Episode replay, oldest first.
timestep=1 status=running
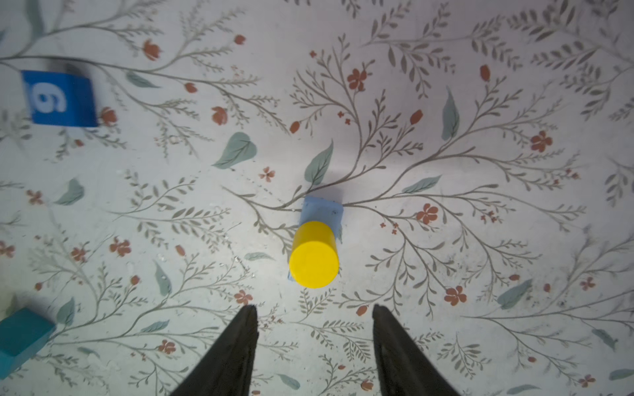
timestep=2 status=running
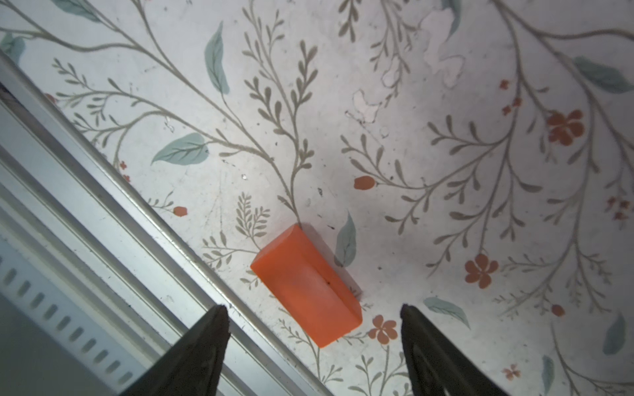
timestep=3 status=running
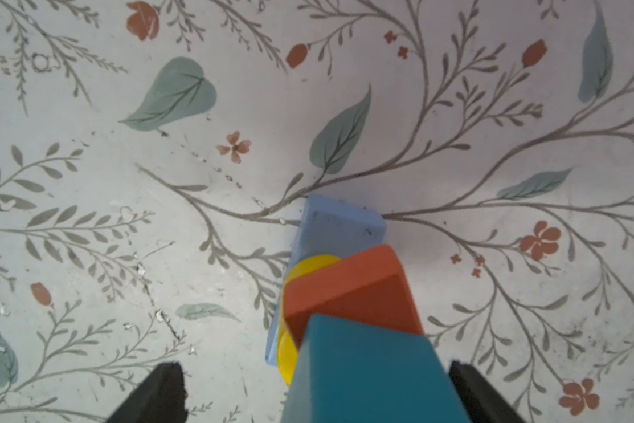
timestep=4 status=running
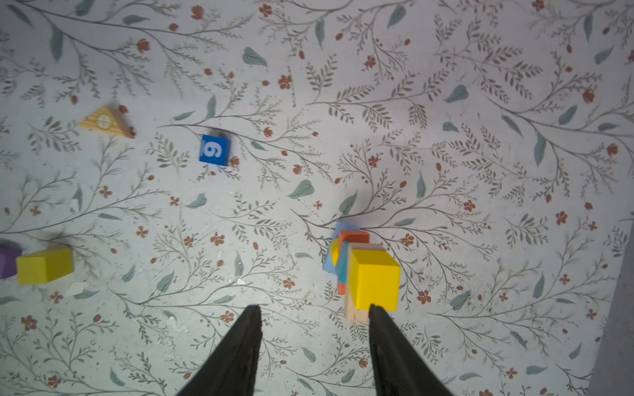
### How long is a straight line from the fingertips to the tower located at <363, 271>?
About 63 mm

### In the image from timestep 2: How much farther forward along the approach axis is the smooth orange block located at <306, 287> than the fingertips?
About 19 mm

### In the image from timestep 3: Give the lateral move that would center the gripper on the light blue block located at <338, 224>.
9 mm right

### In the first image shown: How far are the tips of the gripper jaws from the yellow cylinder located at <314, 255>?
About 37 mm

